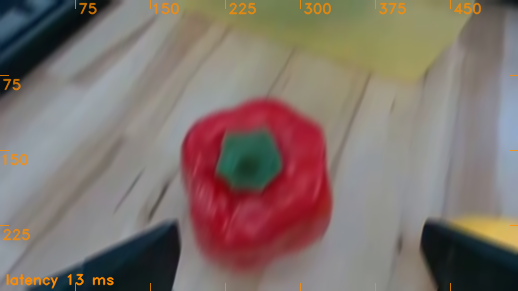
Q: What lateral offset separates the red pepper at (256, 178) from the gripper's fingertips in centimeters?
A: 1.7 cm left.
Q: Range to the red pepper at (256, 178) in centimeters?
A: 14.0 cm.
